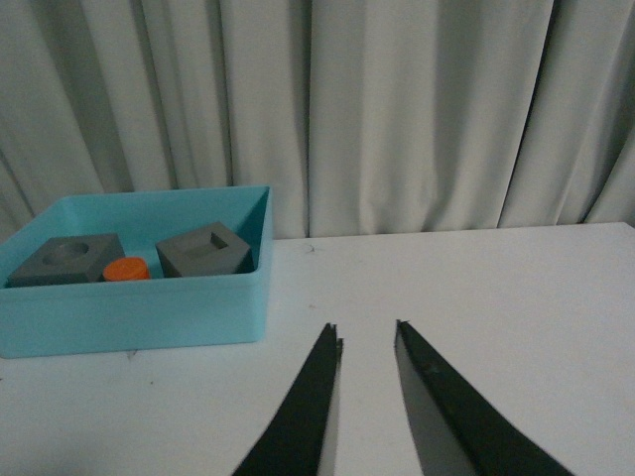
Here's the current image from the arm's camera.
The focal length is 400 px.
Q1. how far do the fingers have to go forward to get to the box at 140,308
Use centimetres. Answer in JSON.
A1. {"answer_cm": 25}

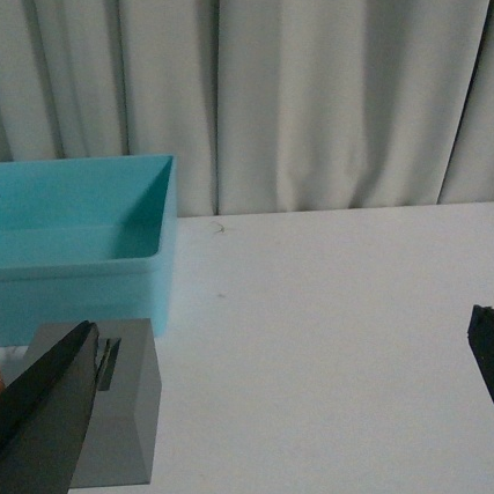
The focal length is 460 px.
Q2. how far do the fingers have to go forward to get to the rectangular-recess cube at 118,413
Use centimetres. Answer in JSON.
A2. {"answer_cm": 12}

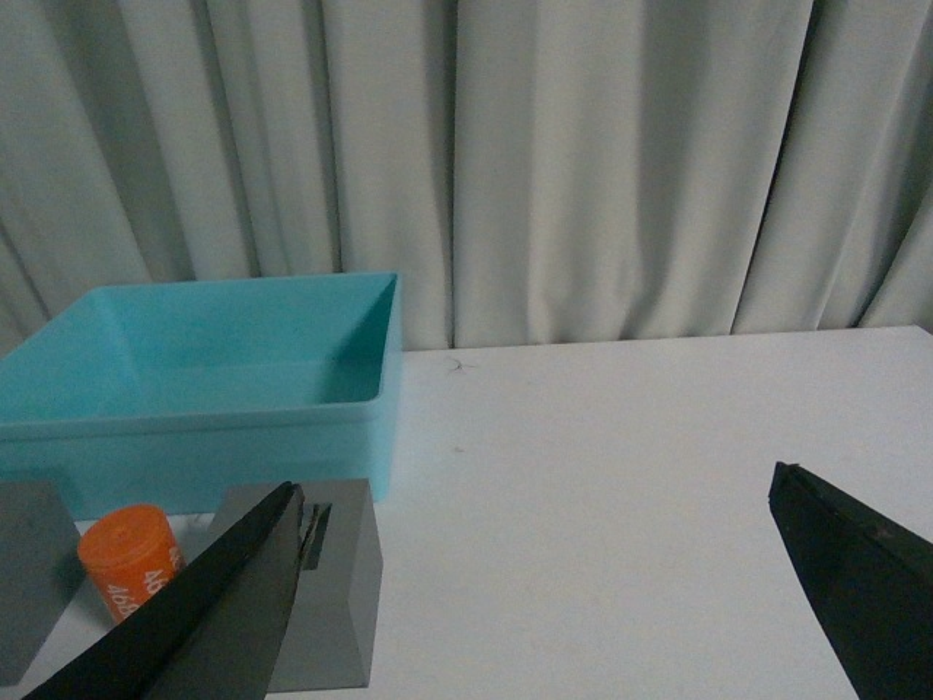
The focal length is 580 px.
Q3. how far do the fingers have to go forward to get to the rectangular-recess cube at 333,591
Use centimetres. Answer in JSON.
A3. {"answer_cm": 12}

